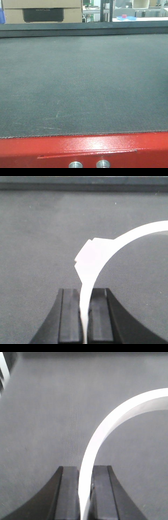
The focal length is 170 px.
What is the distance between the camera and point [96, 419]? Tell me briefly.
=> From where the picture was taken, point [96, 419] is about 20 inches away.
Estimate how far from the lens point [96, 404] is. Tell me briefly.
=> The range from the camera to point [96, 404] is 22 inches.
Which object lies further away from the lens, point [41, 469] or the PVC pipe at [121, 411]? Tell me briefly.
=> As for point [41, 469] and the PVC pipe at [121, 411], the farther away is point [41, 469].
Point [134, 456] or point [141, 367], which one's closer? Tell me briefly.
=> In the depth comparison of point [141, 367] and point [134, 456], the closer one is point [134, 456].
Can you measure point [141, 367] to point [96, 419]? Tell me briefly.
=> The estimated distance from point [96, 419] to point [141, 367] is 16 inches.
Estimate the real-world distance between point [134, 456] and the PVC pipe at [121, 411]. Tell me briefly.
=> The straight-line distance between point [134, 456] and the PVC pipe at [121, 411] is 11 inches.
